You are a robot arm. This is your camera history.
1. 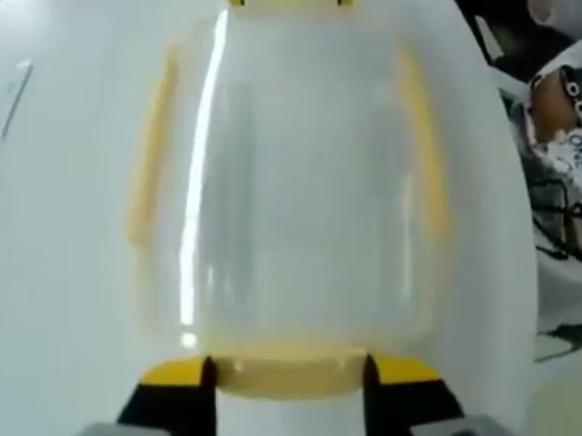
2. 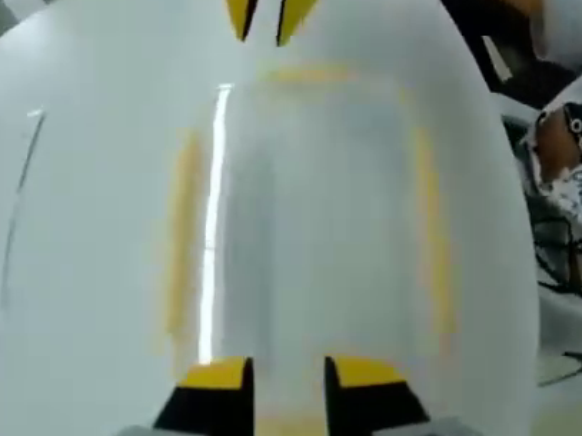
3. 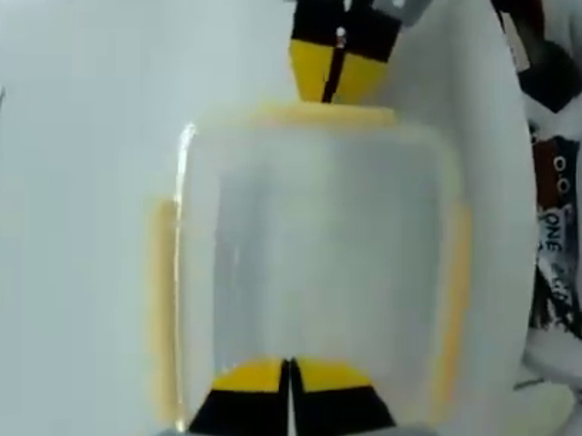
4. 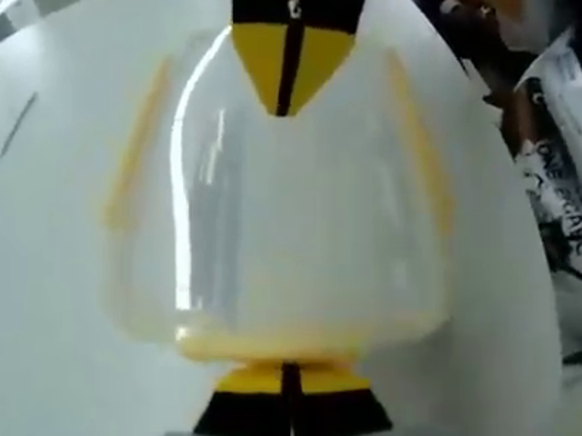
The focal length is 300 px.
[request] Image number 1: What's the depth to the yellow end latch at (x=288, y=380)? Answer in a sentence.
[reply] The yellow end latch at (x=288, y=380) lies at roughly 10.3 centimeters from the camera.
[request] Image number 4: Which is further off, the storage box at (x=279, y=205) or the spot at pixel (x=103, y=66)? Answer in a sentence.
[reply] Checking the storage box at (x=279, y=205) against the spot at pixel (x=103, y=66), the farther from the camera turns out to be the spot at pixel (x=103, y=66).
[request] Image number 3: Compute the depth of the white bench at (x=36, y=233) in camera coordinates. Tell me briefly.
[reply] The depth of the white bench at (x=36, y=233) is 19.8 centimeters.
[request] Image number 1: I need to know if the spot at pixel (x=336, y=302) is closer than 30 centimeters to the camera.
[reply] Yep
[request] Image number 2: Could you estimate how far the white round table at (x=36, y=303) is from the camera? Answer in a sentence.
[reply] Along the camera's viewing axis, the white round table at (x=36, y=303) is 22.2 centimeters out.
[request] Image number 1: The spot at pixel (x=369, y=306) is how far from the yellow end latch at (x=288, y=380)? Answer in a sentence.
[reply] The estimated distance from the spot at pixel (x=369, y=306) to the yellow end latch at (x=288, y=380) is 9.9 centimeters.
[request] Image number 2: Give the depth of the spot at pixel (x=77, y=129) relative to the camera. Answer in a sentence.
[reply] The camera depth at the spot at pixel (x=77, y=129) is 28.0 centimeters.
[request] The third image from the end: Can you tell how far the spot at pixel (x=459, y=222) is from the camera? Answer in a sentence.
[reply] The spot at pixel (x=459, y=222) lies at roughly 22.6 centimeters from the camera.
